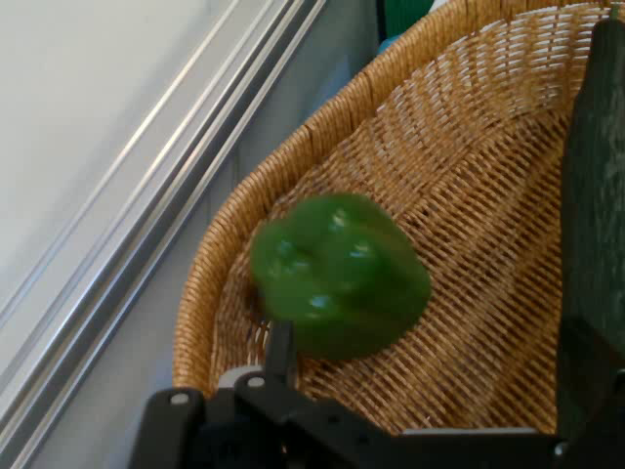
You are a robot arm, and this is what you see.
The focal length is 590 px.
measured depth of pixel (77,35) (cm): 43
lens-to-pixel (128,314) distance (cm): 47
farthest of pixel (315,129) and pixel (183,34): pixel (183,34)
